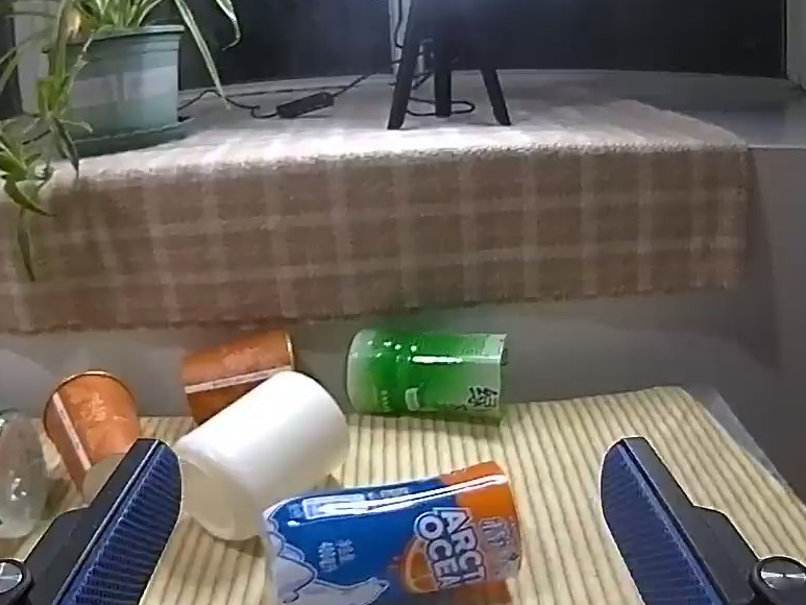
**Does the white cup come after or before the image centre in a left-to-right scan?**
before

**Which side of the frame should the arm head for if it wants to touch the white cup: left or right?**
left

